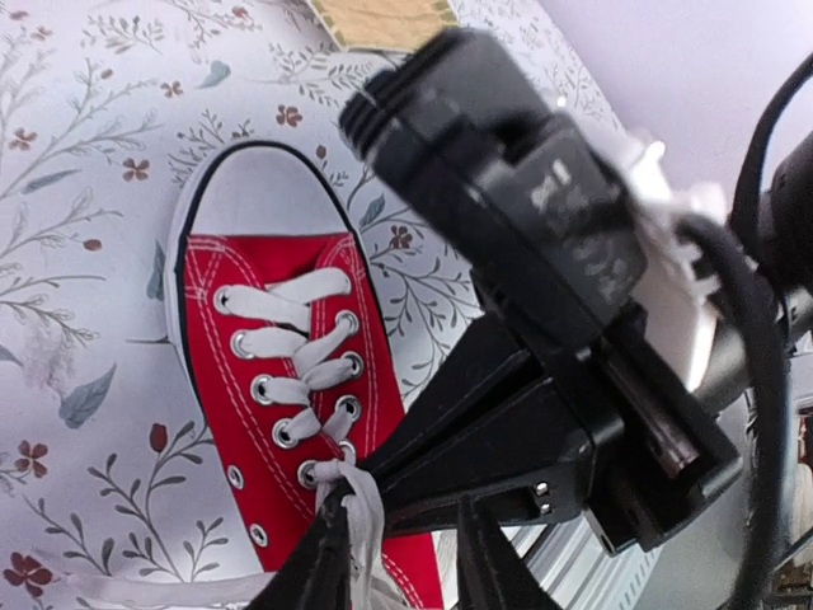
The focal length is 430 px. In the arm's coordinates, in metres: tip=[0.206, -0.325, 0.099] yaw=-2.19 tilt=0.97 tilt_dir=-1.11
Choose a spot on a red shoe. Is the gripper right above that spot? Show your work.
Red shoe: pixel (277, 336)
Spot straight below the gripper: (277, 488)
Offset right in the image ≈ -0.018 m
Offset up in the image ≈ 0.053 m
Image right, in the arm's axes = (cos(yaw), sin(yaw)) = (cos(-2.19), sin(-2.19)) = (-0.580, -0.814)
Image up, in the arm's axes = (-sin(yaw), cos(yaw)) = (0.814, -0.580)
Move = offset right × image right + offset up × image up = -0.018 × (-0.580, -0.814) + 0.053 × (0.814, -0.580) = (0.054, -0.016) m
New position = tip + move = (0.206, -0.325) + (0.054, -0.016) = (0.260, -0.341) m
Length of the move = √(0.054² + (-0.016)²) = 0.056 m
Lined up (within 0.02 m)? 0.056 ≥ 0.02, so no
